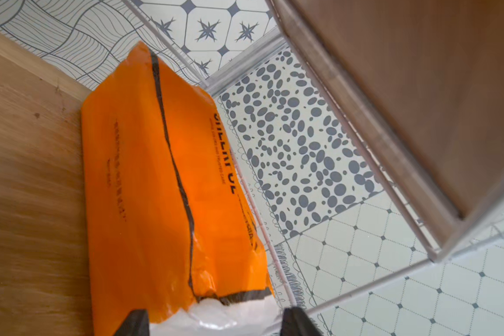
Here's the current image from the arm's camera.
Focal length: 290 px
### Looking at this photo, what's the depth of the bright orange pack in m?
0.138

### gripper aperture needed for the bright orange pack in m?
0.086

